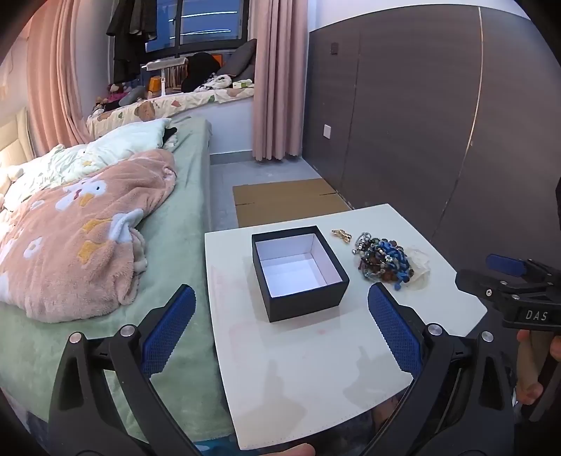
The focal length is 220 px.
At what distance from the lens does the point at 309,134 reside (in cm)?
171.5

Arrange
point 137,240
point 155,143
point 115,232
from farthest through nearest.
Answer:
point 155,143 → point 137,240 → point 115,232

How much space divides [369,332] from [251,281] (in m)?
0.191

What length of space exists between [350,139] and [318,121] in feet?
1.487

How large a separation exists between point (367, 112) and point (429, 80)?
442mm

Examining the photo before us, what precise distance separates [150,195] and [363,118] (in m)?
1.083

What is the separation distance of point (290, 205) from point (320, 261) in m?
1.006

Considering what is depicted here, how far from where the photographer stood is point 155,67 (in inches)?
46.58

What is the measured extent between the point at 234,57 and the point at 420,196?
6.367 feet

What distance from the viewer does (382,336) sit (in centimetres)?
24.7

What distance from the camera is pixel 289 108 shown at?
157.9cm

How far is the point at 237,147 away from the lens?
1.781m

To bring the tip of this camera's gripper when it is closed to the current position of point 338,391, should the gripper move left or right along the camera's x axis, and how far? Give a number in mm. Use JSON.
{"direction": "right", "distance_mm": 68}

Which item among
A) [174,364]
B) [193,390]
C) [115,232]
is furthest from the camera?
[115,232]

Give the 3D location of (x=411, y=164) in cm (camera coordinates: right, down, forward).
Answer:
(56.3, -26.0, 78.0)

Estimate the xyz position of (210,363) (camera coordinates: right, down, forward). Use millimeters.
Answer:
(-86, 170, 215)

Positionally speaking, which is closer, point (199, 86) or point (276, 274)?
point (276, 274)

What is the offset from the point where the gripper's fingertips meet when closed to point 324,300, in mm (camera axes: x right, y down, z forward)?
(58, 65, 138)

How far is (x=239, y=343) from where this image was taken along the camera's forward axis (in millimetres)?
240

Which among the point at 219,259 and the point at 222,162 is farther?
the point at 222,162

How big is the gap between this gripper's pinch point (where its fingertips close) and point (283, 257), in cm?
23.1

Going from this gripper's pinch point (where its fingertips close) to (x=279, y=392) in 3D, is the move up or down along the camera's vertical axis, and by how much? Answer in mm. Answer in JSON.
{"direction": "down", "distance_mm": 156}

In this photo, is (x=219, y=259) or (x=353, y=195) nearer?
(x=219, y=259)

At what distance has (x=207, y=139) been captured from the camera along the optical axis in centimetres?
111.3

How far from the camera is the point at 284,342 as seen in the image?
24.6cm

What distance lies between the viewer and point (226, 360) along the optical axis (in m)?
0.220

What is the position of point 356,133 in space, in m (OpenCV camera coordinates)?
(0.437, -0.530, 1.119)
